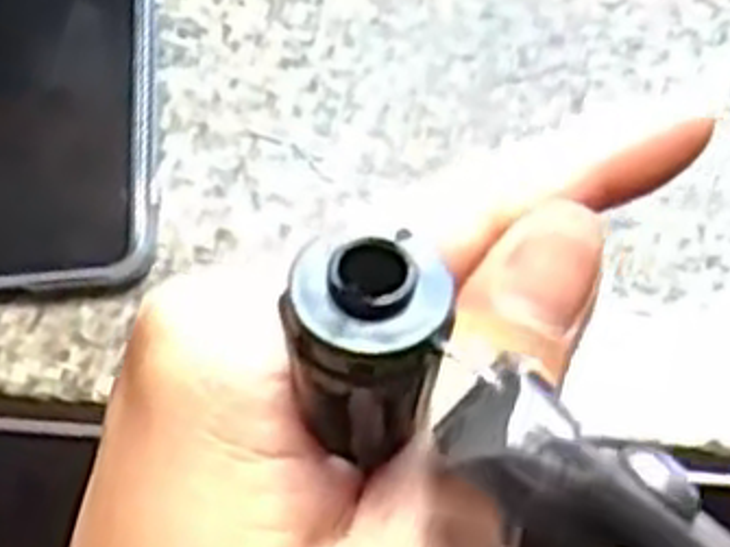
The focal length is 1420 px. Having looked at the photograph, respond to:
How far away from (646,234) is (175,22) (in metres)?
0.15

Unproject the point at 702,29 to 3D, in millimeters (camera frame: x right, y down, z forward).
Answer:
(98, -71, 405)

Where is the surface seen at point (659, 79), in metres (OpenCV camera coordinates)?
(0.084, -0.055, 0.398)

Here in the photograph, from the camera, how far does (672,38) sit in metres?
0.41

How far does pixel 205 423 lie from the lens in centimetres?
17.4

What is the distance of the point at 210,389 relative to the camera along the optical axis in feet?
0.57

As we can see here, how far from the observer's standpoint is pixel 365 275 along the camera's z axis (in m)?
0.16

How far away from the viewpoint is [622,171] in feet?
0.64

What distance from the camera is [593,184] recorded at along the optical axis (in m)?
0.19

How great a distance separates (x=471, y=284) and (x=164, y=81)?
9.65 inches

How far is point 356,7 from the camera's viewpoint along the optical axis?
0.42m

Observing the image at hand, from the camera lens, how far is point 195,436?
174 millimetres

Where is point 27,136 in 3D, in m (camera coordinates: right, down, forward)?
(-0.089, -0.037, 0.392)

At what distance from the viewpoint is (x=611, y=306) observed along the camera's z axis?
367mm
